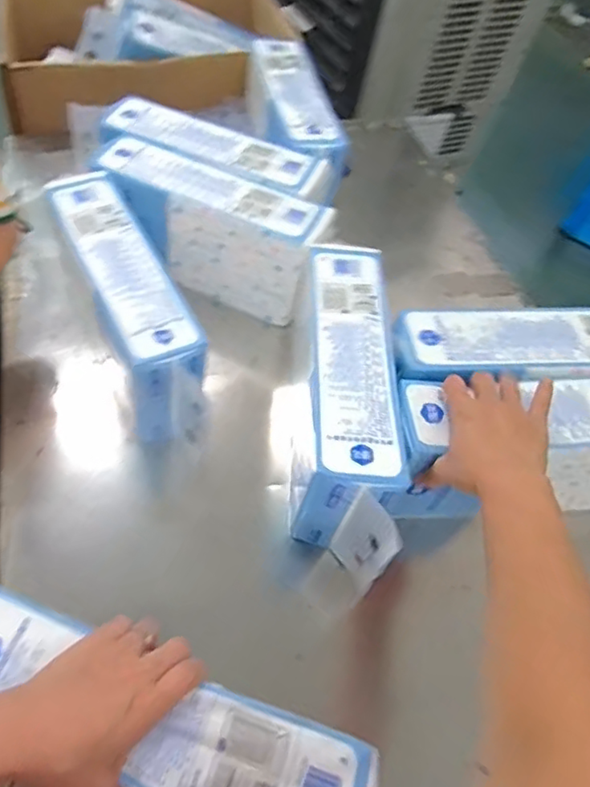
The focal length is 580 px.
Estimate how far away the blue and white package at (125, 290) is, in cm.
72.9
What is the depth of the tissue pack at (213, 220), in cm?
82.8
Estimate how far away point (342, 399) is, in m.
0.618
